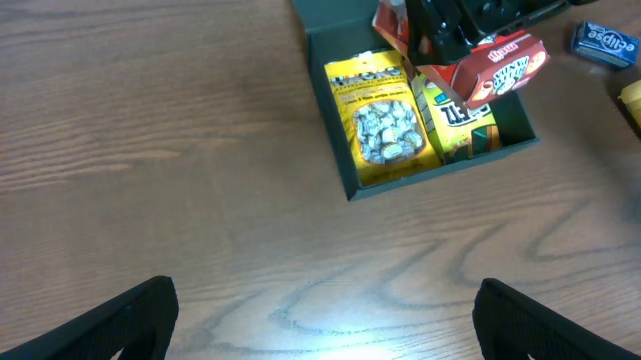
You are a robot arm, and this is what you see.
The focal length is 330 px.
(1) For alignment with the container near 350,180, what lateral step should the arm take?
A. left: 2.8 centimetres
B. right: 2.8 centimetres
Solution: B
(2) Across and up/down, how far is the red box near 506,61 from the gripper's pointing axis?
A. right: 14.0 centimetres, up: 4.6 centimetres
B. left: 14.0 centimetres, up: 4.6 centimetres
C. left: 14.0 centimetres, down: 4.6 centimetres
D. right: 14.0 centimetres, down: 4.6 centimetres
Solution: A
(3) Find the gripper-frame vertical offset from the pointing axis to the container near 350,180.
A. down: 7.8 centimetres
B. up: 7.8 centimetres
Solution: A
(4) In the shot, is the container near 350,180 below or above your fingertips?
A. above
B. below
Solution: A
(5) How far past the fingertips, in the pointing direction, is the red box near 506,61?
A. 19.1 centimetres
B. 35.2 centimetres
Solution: A
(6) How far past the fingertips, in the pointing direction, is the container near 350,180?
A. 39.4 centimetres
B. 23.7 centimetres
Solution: B
